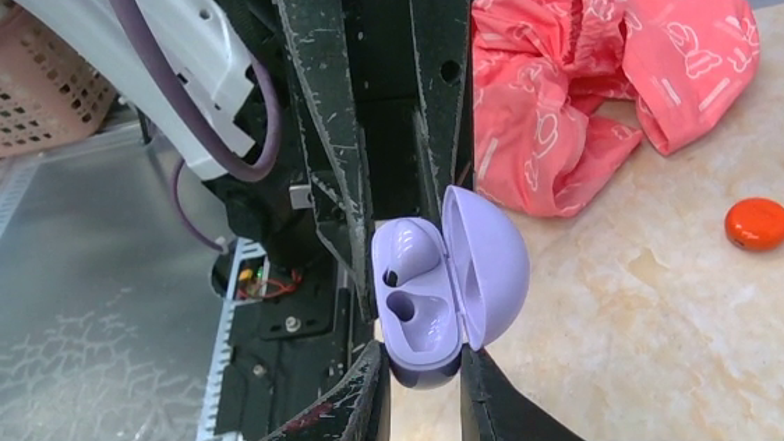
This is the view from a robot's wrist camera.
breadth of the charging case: 0.042 m.
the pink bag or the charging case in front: The charging case.
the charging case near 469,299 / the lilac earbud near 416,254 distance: 0.019 m.
